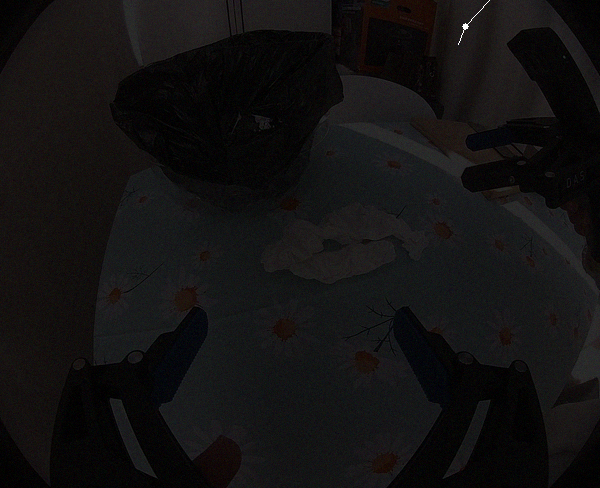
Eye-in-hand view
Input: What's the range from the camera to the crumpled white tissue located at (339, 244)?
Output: 23.4 centimeters.
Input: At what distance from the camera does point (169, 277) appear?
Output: 22.0 centimeters.
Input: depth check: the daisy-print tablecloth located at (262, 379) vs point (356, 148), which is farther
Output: Point (356, 148).
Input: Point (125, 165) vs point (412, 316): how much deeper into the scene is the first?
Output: 51.5 centimeters.
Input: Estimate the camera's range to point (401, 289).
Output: 20.7 centimeters.
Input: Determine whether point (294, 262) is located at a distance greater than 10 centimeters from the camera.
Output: Yes.
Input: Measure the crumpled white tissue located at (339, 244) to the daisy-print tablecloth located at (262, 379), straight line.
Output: 14.9 centimeters.
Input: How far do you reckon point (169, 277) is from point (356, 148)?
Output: 33.1 centimeters.
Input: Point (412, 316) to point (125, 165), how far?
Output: 90.0 centimeters.
